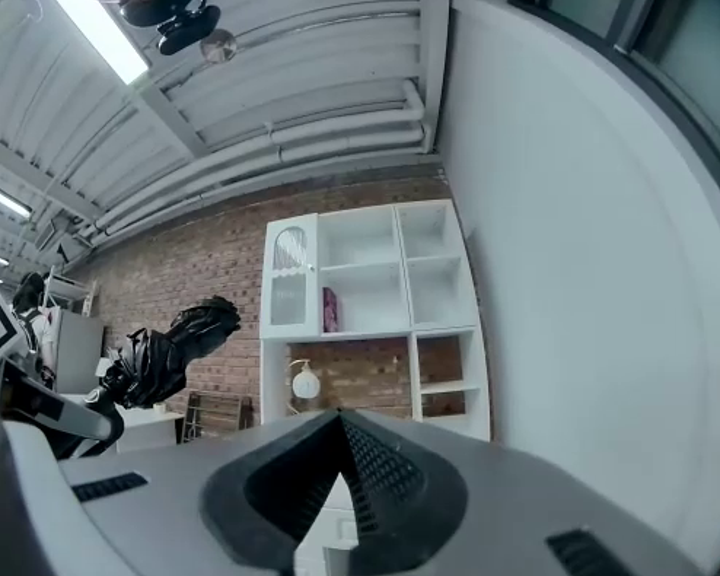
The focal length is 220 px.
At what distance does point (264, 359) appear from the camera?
3.187ft

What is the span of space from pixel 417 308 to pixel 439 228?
19.66 inches

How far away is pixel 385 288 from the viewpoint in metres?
1.255

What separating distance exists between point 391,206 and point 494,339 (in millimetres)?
889

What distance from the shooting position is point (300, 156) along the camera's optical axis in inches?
56.33

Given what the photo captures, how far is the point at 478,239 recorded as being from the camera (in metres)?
1.202

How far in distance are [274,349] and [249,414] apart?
52.7 cm

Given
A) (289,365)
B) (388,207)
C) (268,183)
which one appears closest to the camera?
(388,207)

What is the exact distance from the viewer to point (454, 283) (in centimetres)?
113.7

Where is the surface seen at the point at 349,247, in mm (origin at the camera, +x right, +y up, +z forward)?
(-66, 254, 1357)

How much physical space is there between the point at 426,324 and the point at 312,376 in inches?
23.34

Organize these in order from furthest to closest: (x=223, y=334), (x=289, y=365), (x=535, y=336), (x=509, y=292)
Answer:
(x=289, y=365) → (x=509, y=292) → (x=535, y=336) → (x=223, y=334)

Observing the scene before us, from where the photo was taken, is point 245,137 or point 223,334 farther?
point 245,137

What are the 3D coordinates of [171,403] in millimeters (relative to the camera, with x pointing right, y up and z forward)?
(-1448, -873, 1225)

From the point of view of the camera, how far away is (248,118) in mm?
1446

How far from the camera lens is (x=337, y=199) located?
5.250 feet

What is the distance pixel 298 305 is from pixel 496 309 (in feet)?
3.287

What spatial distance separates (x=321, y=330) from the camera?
99.3 cm

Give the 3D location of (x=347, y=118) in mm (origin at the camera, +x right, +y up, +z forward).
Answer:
(-64, 1072, 1221)

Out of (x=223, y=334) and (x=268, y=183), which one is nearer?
(x=223, y=334)

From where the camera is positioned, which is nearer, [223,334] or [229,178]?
[223,334]

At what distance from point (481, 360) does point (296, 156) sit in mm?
1677

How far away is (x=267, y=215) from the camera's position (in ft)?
5.357
